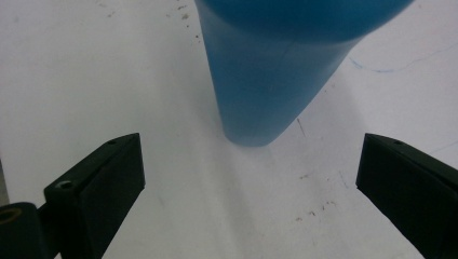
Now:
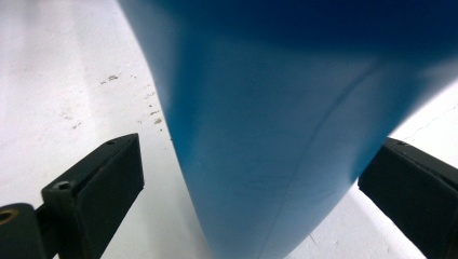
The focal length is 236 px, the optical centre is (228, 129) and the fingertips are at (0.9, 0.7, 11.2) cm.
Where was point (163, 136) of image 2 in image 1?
[189, 32]
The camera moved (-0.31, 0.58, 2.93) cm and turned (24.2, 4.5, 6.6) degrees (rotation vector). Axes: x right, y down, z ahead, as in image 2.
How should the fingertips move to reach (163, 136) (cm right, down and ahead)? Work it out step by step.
In image 1: (189, 32)
Lens distortion: small
Without the rotation = (189, 32) rotated by (-24.2, -4.5, -6.6) degrees = (168, 142)
Disparity in y = 142 - 136 = 6 px, too small to triangulate
Depth ≈ 19.0 cm
Right of the camera = (x - centre x) × depth / focal length = (163 - 228) × 19.0 / 236 = -5.2 cm
Down from the camera = (y - centre y) × depth / focal length = (136 - 129) × 19.0 / 236 = 0.6 cm
From the fingertips = (right, down, depth) - fingertips = (-5.2, 0.6, 19.0) - (0.9, 0.7, 11.2) = (-6.1, -0.1, 7.8) cm
Is that point where the fingertips would close? no
